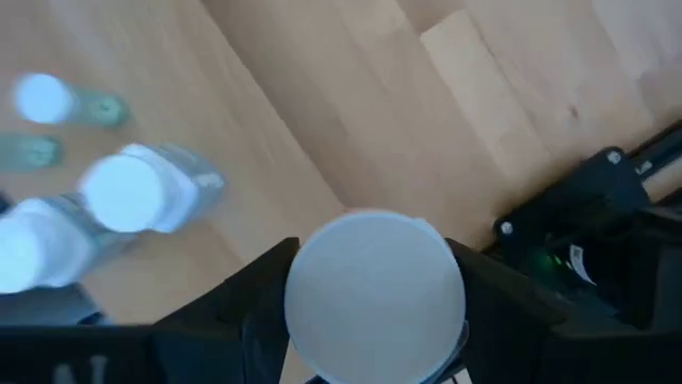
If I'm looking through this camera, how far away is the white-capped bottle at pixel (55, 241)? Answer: The range from the camera to the white-capped bottle at pixel (55, 241) is 18.1 centimetres.
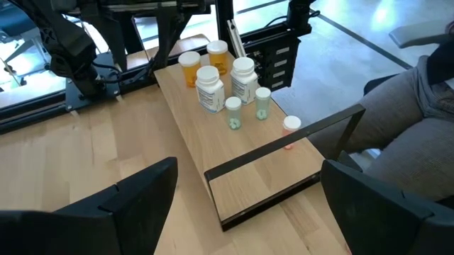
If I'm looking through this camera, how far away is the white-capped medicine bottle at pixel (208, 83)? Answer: The range from the camera to the white-capped medicine bottle at pixel (208, 83) is 40.6 centimetres.
